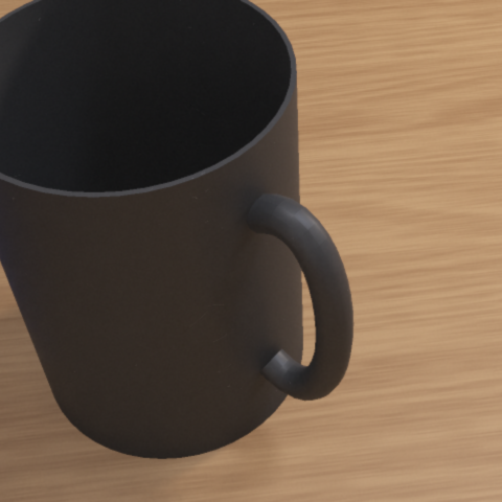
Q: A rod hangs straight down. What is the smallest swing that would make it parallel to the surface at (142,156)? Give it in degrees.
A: 0°
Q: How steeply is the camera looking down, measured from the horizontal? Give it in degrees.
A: 48°
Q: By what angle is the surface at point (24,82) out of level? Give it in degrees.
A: 90°
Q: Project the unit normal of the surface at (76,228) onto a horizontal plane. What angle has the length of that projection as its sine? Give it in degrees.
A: 90°
